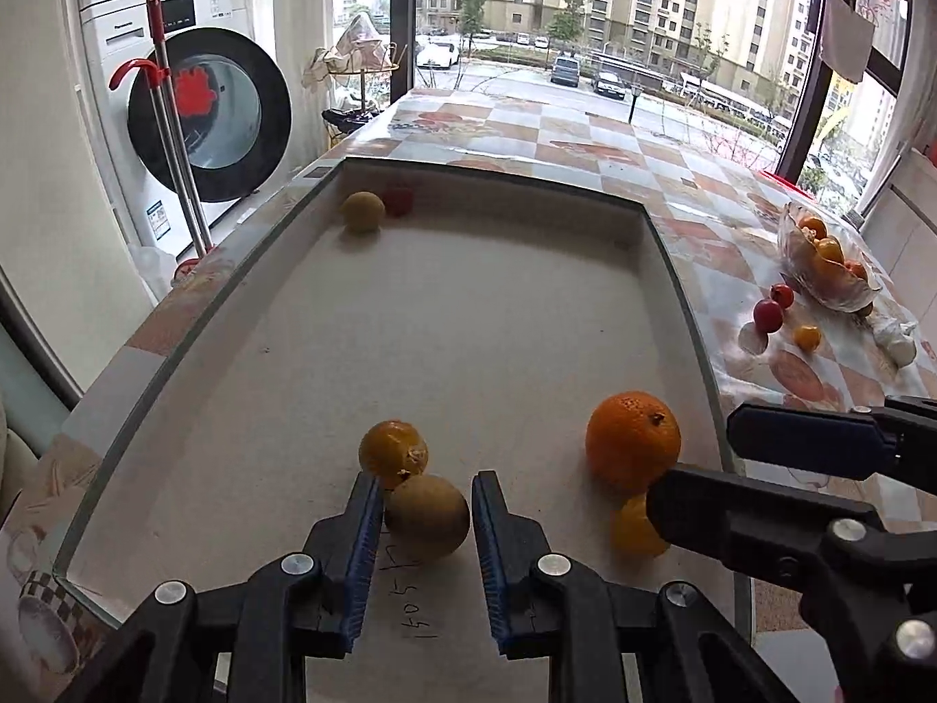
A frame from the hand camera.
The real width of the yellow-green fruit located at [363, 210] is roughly 0.027 m.
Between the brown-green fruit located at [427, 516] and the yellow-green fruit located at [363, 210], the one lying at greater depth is the yellow-green fruit.
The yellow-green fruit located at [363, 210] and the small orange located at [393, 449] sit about 0.170 m from each other.
